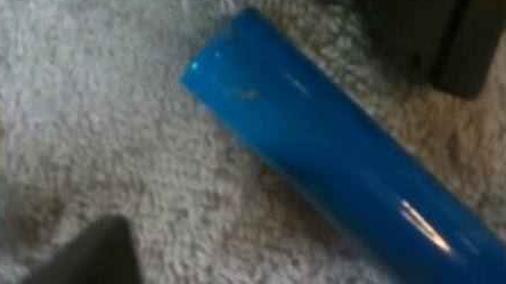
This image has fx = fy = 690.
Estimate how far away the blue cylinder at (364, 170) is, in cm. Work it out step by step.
Actual size ≈ 1.7 cm
Edge pixels: (324, 214), (393, 140)
Size in the image = √((393 - 324)² + (214 - 140)²) = 101 px
Distance = focal length × actual size / size in the image = 690 × 1.7 / 101 = 11.6 cm
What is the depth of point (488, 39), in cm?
11.2
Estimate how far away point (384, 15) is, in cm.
11.2
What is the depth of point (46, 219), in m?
0.12
